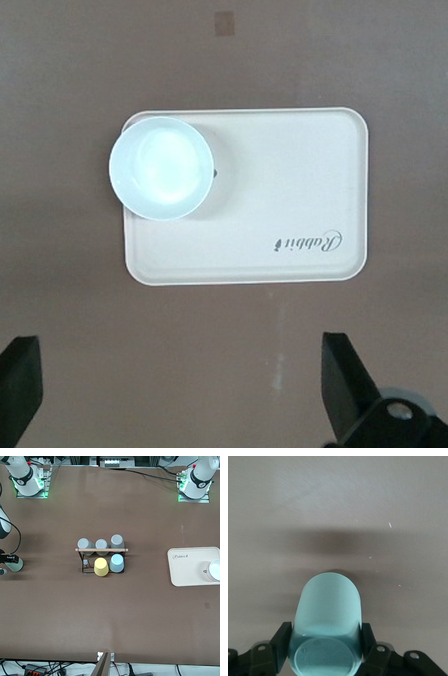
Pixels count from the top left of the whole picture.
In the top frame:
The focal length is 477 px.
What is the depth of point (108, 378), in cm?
62.0
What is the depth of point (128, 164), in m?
0.565
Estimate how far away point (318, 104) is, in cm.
59.4
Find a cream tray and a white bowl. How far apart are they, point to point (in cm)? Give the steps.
Cream tray: pixel (308, 172), depth ~ 59.9 cm
White bowl: pixel (162, 170), depth ~ 58.0 cm
Gap in the image plane ~ 18.2 cm
Depth gap = 59.9 - 58.0 = 1.9 cm
Distance = sqrt(gap in the image plane**2 + depth gap**2) = sqrt(18.2**2 + 1.9**2) = 18.3 cm
